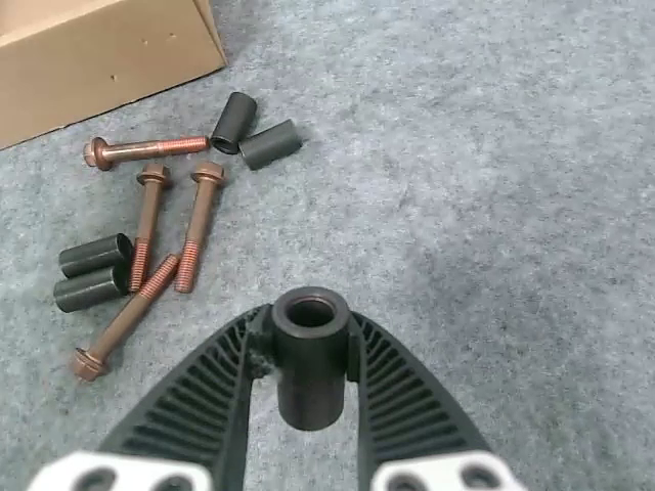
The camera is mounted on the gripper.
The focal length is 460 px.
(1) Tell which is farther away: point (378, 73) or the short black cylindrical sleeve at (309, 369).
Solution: I think point (378, 73).
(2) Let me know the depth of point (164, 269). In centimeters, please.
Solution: Close to 25.0 centimeters.
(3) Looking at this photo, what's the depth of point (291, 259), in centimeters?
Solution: Depth: 25.1 centimeters.
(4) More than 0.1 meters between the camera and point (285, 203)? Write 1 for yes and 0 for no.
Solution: 1
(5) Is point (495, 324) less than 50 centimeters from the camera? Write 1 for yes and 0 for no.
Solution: 1
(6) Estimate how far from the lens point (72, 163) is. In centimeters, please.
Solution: 29.8 centimeters, roughly.
